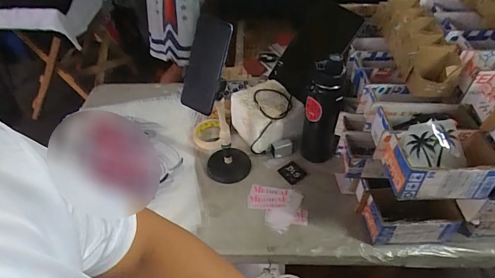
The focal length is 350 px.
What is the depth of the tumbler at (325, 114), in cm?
79.2
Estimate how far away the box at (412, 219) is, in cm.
69.5
